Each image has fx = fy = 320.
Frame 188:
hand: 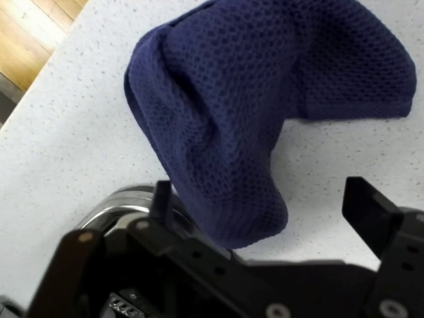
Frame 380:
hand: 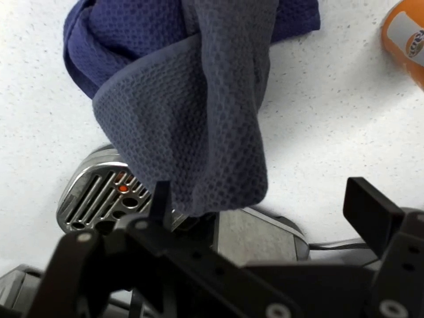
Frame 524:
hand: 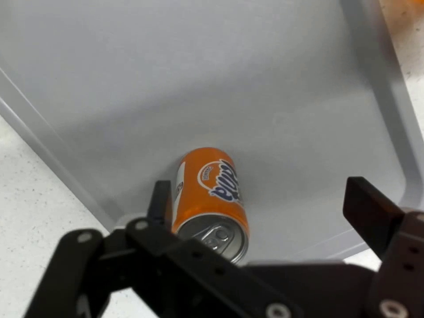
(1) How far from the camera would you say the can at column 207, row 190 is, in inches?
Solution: 9.4 in.
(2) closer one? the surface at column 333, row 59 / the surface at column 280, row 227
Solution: The surface at column 333, row 59.
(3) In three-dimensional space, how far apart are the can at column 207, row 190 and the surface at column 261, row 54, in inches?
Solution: 4.9 in.
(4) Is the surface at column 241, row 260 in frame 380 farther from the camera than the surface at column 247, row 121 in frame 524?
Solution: Yes.
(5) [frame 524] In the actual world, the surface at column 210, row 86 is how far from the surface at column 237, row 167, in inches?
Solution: 3.4 in.
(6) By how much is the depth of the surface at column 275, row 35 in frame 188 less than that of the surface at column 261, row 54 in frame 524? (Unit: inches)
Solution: 3.5 in.
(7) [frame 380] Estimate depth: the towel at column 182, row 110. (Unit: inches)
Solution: 9.3 in.
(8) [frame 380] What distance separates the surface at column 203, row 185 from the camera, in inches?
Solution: 7.5 in.
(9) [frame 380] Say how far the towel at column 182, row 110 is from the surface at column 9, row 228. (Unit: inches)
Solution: 17.0 in.
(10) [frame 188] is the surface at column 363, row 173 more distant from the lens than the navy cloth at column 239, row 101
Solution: Yes.
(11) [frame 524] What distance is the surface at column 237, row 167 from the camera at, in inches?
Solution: 12.6 in.
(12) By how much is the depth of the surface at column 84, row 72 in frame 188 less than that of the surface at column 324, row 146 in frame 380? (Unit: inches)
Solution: 4.2 in.
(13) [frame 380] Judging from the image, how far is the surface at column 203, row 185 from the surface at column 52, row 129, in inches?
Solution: 9.9 in.
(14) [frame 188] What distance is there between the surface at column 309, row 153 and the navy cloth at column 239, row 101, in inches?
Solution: 5.1 in.
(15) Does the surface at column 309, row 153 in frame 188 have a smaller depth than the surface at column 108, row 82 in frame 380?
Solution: No.
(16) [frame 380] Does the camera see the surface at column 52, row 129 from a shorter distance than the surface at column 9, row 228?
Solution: Yes.
